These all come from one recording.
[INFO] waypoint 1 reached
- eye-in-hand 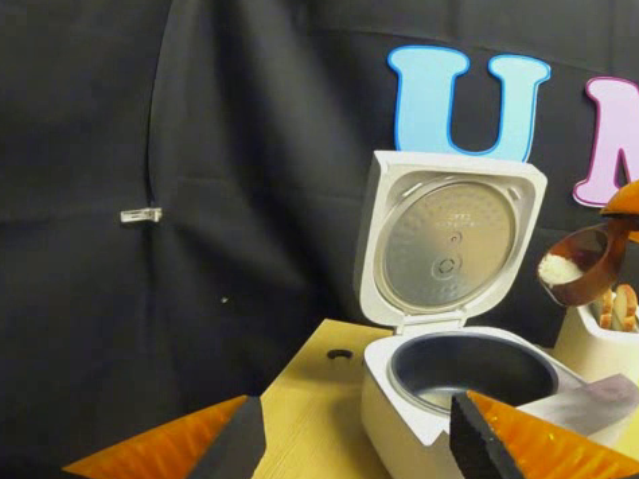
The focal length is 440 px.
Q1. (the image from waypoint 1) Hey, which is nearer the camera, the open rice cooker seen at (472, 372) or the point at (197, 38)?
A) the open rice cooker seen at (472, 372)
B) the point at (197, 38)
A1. A)

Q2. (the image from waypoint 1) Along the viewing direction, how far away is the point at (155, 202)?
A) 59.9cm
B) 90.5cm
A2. B)

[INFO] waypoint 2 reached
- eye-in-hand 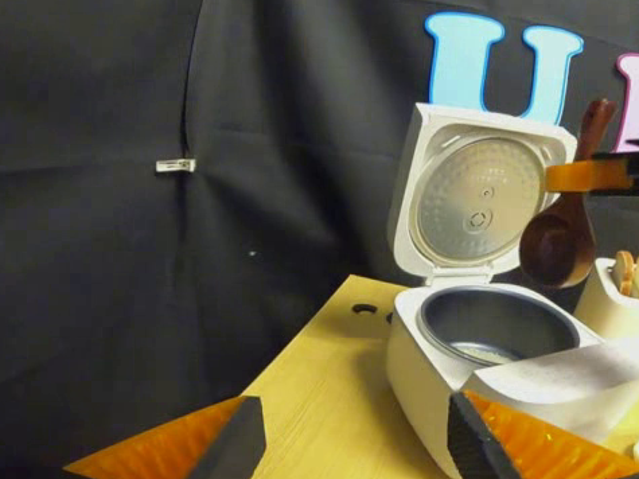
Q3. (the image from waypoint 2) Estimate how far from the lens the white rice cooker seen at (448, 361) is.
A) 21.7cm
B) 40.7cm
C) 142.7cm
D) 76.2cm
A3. B)

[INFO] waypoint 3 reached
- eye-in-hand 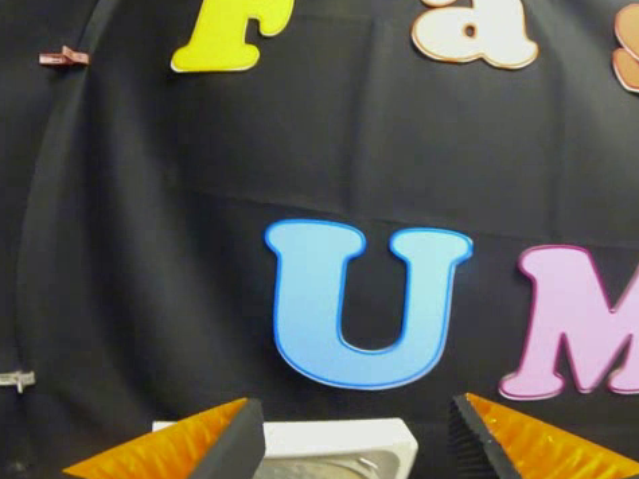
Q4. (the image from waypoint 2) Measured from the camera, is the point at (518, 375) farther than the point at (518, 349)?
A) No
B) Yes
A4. A)

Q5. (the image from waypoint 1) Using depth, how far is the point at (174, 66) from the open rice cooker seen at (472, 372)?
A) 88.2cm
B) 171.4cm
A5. A)

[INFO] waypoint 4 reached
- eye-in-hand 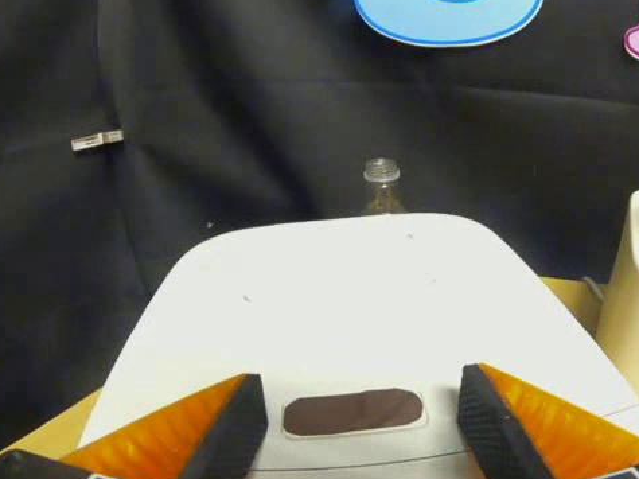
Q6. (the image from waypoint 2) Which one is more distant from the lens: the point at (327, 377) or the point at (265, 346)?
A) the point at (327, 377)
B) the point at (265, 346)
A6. B)

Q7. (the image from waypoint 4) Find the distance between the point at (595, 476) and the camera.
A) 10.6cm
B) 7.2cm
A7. B)

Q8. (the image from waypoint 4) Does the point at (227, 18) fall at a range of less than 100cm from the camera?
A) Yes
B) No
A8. A)

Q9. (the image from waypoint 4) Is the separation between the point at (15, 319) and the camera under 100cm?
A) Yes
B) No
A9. A)

